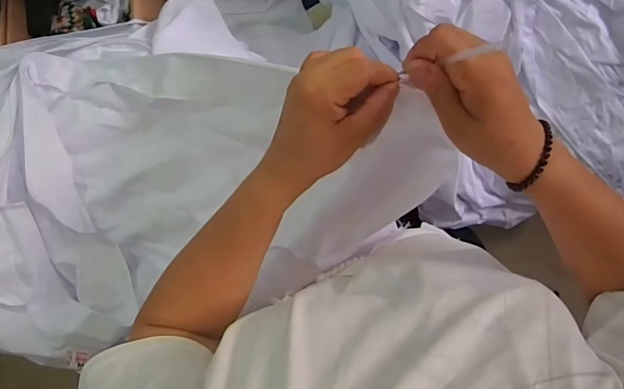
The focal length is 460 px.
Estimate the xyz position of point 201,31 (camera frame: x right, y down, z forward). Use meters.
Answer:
(-0.160, -0.241, 0.626)

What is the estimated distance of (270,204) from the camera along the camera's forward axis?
1.118 feet

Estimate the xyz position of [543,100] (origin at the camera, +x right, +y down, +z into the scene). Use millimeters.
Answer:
(346, -120, 600)

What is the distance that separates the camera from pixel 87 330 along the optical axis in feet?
1.693

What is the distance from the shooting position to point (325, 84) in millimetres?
295

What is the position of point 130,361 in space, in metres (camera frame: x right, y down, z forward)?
(-0.134, 0.136, 0.320)

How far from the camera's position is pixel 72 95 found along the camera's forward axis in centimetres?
57.7

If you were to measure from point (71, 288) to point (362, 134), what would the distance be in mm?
466

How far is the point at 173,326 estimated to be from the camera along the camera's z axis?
37.0 cm

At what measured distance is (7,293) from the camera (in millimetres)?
502

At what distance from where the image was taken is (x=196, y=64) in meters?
0.485

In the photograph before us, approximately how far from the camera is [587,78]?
57.3cm

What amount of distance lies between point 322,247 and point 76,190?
0.366 m

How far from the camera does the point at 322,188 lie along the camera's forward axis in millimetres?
455

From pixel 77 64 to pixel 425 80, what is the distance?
57.0cm
